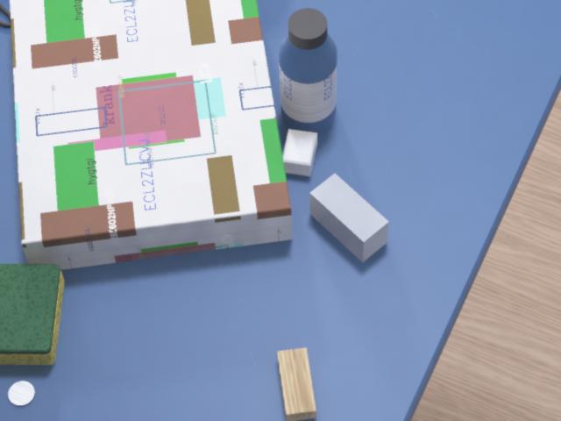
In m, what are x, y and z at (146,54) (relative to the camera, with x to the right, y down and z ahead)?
(-0.108, -0.125, 1.136)

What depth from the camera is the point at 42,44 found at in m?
1.15

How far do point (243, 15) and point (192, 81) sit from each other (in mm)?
77

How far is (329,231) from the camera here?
1101 mm

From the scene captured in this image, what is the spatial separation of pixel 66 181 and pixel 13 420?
18.5 cm

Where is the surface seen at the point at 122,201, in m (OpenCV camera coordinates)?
(-0.119, -0.007, 1.065)

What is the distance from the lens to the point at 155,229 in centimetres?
105.7

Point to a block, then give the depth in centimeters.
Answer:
[296, 384], 102.0 centimeters

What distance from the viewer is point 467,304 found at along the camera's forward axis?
5.978 feet

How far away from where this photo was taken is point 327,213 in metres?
1.08

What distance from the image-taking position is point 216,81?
1.12m

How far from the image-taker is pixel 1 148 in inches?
45.25

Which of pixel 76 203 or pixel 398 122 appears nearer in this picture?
pixel 76 203

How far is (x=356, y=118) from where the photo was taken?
115.6cm

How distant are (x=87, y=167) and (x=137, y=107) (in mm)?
66

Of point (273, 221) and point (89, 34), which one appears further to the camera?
point (89, 34)

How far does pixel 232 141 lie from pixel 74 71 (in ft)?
0.48

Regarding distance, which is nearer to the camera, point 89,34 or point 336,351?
point 336,351
